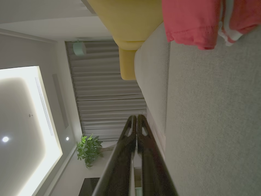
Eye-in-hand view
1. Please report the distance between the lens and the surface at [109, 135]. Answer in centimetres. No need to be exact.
427
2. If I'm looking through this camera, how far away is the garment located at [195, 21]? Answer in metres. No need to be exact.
0.14
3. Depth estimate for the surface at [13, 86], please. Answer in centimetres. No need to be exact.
241
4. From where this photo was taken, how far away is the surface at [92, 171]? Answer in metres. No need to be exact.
3.09
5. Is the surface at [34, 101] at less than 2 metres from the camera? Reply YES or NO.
NO
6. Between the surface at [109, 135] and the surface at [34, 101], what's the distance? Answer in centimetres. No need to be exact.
224
